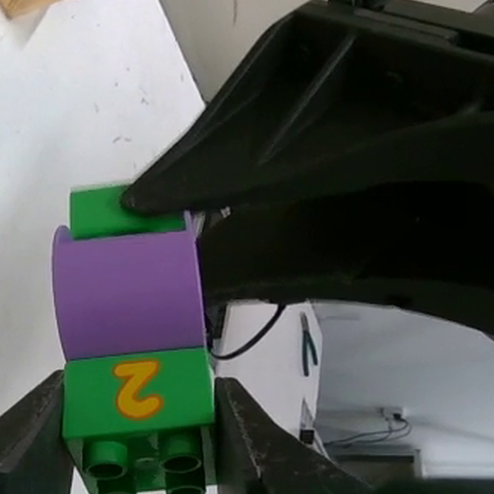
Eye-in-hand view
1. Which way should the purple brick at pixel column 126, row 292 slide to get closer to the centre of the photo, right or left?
Right.
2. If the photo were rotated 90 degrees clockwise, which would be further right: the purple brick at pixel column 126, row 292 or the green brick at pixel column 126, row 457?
The purple brick.
